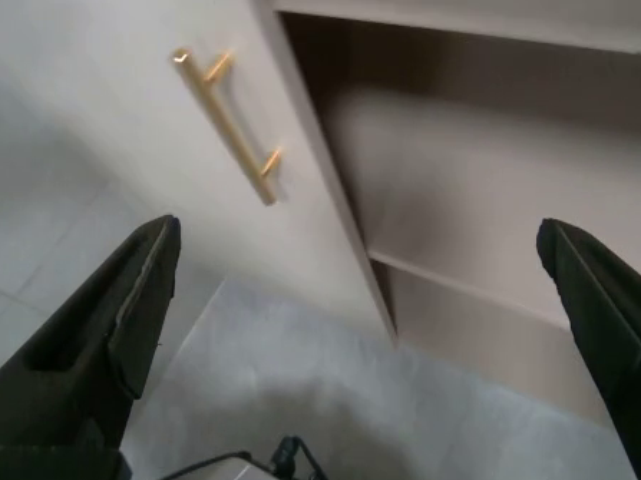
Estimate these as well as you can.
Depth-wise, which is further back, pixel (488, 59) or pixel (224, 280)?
Pixel (224, 280).
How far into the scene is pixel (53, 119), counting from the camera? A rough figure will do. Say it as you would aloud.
Fifty-five centimetres.
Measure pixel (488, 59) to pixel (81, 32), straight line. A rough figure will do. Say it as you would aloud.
Forty-seven centimetres.
